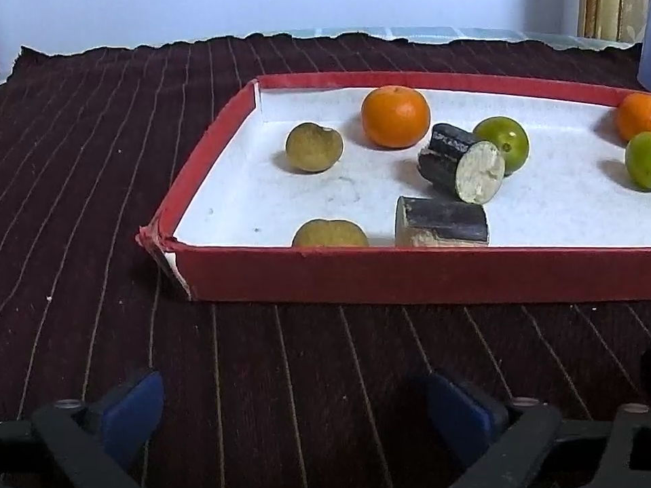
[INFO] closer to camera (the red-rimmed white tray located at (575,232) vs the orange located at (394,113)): the red-rimmed white tray
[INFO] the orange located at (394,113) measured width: 4.1 centimetres
